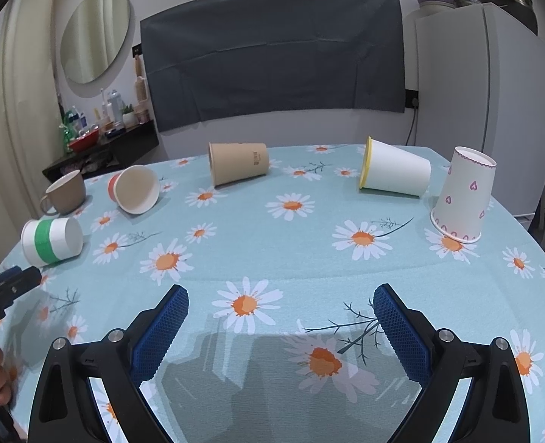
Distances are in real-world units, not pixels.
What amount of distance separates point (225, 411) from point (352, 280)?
140mm

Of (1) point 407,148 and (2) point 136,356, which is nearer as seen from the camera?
(2) point 136,356

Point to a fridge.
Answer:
[483, 114]

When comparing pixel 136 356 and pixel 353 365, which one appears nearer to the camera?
pixel 136 356

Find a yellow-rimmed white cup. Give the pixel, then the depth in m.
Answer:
[396, 176], 0.260 m

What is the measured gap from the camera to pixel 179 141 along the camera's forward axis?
3.347 ft

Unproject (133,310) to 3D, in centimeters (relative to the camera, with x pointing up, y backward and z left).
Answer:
(-8.0, -17.2, 12.6)

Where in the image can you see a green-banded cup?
(52, 242)

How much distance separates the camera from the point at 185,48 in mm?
756

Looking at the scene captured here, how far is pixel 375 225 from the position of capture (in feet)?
0.79

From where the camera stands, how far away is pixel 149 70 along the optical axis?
81.1 centimetres

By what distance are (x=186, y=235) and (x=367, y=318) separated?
20.8 cm

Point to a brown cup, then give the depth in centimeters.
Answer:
(239, 164), 33.1 centimeters

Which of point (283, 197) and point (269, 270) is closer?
point (269, 270)

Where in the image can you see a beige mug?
[65,193]

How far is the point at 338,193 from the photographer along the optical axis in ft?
0.99

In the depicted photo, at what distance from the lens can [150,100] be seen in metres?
0.90

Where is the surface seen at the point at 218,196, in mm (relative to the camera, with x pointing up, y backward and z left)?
(36, -330, 78)

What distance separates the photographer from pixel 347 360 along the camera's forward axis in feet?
0.41

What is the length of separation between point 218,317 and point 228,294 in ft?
0.08

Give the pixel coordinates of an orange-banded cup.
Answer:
[135, 189]

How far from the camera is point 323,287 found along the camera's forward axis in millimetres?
181

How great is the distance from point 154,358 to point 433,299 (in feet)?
0.64
